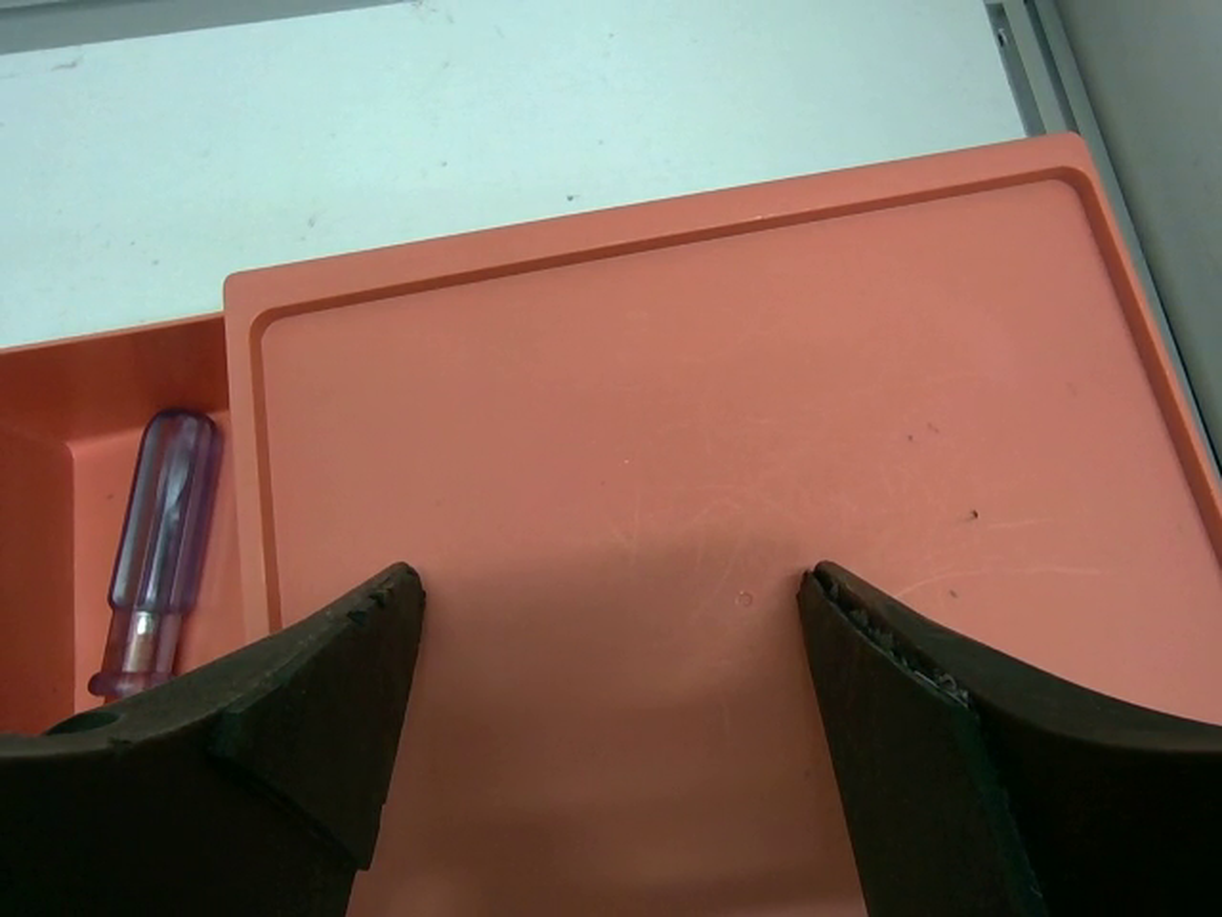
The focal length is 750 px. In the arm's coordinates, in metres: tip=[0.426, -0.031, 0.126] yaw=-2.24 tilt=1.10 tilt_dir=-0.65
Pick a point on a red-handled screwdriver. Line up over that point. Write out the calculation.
Red-handled screwdriver: at (159, 526)
Where the gripper would land: (610, 582)
Offset right in the picture: about -0.126 m
Offset up in the picture: about 0.021 m
Picture right, in the arm's axes = (cos(yaw), sin(yaw)) = (cos(-2.24), sin(-2.24)) = (-0.620, -0.784)
Picture up, in the arm's axes = (-sin(yaw), cos(yaw)) = (0.784, -0.620)
Move = offset right * picture right + offset up * picture up = -0.126 * (-0.620, -0.784) + 0.021 * (0.784, -0.620) = (0.095, 0.086) m
New position = tip + move = (0.426, -0.031) + (0.095, 0.086) = (0.521, 0.055) m
Length of the move = sqrt(0.095^2 + 0.086^2) = 0.128 m
Lined up already (within 0.02 m)? 0.128 >= 0.02, so no
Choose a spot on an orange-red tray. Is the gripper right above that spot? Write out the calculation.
Orange-red tray: at (667, 384)
Where the gripper would land: (610, 582)
Offset right in the picture: about 0.012 m
Offset up in the picture: about 0.041 m
Picture right, in the arm's axes = (cos(yaw), sin(yaw)) = (cos(-2.24), sin(-2.24)) = (-0.620, -0.784)
Picture up, in the arm's axes = (-sin(yaw), cos(yaw)) = (0.784, -0.620)
Move = offset right * picture right + offset up * picture up = 0.012 * (-0.620, -0.784) + 0.041 * (0.784, -0.620) = (0.025, -0.035) m
New position = tip + move = (0.426, -0.031) + (0.025, -0.035) = (0.451, -0.066) m
Length of the move = sqrt(0.025^2 + (-0.035)^2) = 0.043 m
Lined up (within 0.02 m)? 0.043 >= 0.02, so no
